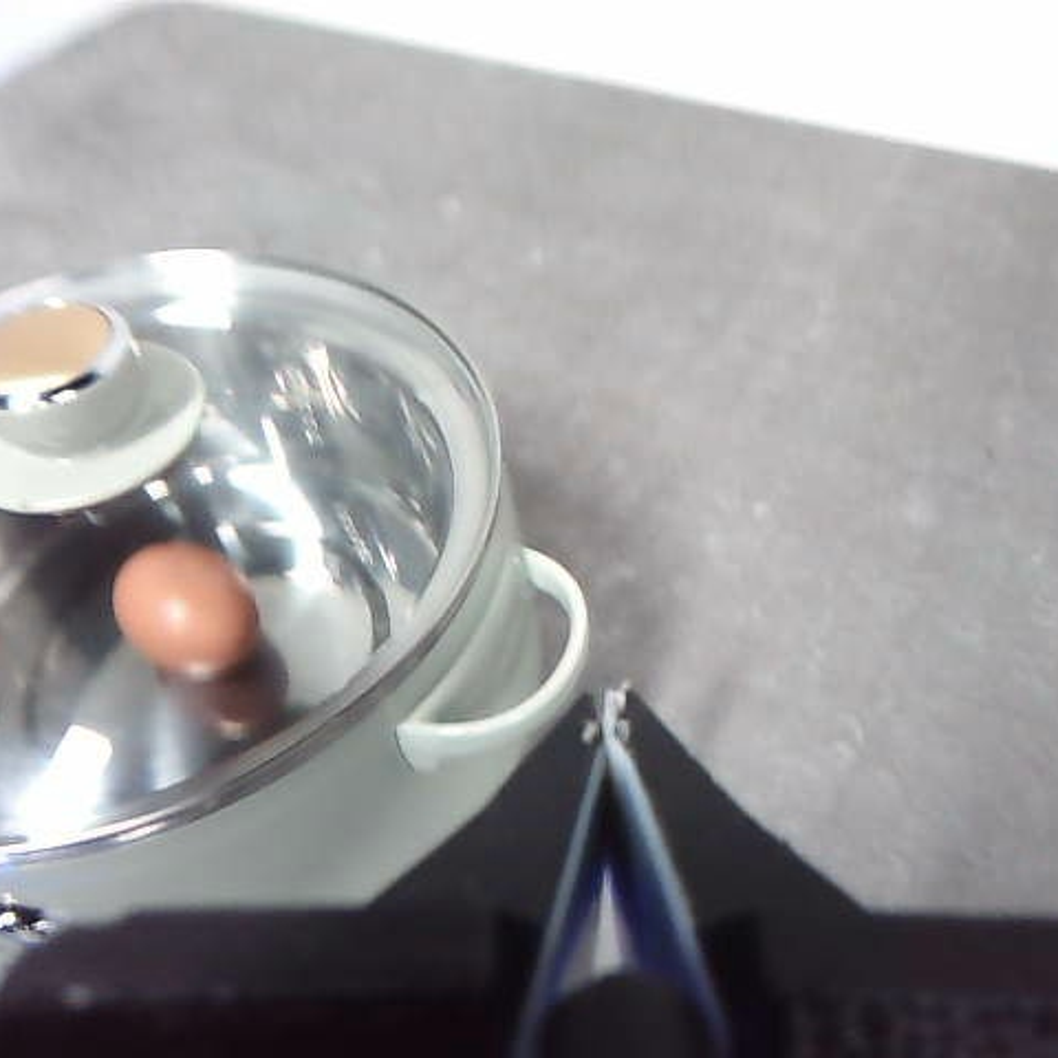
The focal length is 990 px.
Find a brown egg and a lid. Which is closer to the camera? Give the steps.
Brown egg: at (186, 611), depth ≈ 34.7 cm
Lid: at (265, 413), depth ≈ 39.7 cm
Comparison: 34.7 < 39.7
Closer to the camera: brown egg
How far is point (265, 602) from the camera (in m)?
0.431
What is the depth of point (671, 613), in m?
0.443
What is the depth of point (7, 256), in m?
0.638
